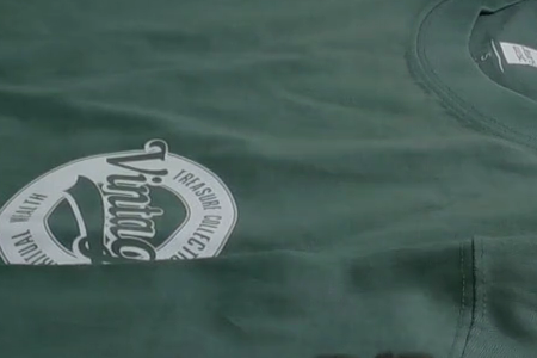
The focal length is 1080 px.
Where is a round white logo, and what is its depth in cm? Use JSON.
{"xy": [129, 207], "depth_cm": 39.0}
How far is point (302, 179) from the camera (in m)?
0.407
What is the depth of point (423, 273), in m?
0.365
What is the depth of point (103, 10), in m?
0.520
